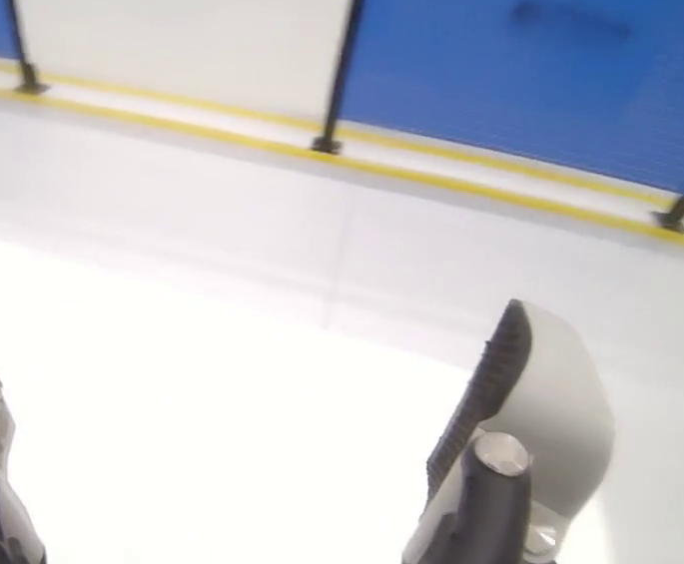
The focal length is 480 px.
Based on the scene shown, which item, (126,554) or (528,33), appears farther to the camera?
(528,33)

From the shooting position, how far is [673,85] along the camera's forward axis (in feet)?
6.39

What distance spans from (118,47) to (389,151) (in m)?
1.29

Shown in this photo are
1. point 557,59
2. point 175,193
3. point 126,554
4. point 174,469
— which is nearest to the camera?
point 126,554

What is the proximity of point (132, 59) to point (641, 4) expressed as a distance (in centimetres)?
194.2

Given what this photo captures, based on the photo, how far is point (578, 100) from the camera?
2009 mm

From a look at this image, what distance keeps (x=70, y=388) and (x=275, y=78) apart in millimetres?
1961

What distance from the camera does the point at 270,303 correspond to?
138.3 centimetres

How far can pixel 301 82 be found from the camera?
207.4 cm

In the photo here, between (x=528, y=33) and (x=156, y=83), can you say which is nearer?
(x=528, y=33)

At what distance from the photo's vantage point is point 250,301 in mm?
1374

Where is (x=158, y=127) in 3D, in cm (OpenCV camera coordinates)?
(-79.6, -67.5, 202.3)

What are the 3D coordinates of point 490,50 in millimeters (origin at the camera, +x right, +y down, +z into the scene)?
(528, -839, 1929)

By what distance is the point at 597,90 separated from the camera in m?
1.98

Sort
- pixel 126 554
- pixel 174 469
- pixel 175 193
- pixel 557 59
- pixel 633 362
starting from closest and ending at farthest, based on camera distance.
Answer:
1. pixel 126 554
2. pixel 174 469
3. pixel 633 362
4. pixel 175 193
5. pixel 557 59

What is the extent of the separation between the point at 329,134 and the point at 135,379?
6.254ft

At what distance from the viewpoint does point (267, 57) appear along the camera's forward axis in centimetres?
202.3

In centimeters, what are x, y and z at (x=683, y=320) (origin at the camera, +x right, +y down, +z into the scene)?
(107.3, 12.9, 170.8)

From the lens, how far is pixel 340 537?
1.073 feet

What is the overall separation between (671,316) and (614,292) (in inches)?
7.03

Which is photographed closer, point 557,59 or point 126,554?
point 126,554

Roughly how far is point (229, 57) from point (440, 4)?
2.755ft

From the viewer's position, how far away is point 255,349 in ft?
1.42
